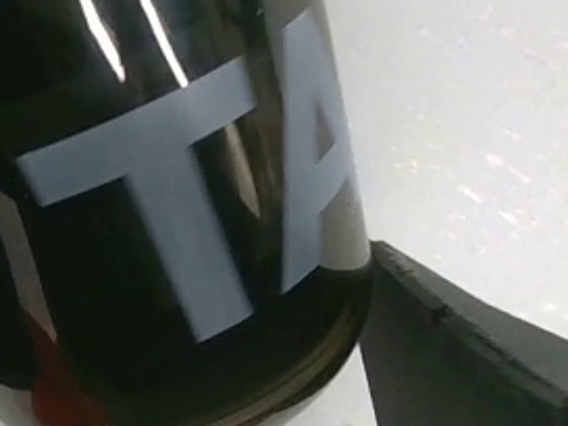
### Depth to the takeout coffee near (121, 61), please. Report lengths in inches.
3.4

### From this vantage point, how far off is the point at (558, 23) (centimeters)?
16.4

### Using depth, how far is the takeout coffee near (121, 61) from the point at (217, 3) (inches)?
0.5

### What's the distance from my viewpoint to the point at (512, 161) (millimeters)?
170

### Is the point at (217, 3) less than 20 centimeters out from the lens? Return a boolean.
true

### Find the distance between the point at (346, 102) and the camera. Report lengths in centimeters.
16.2

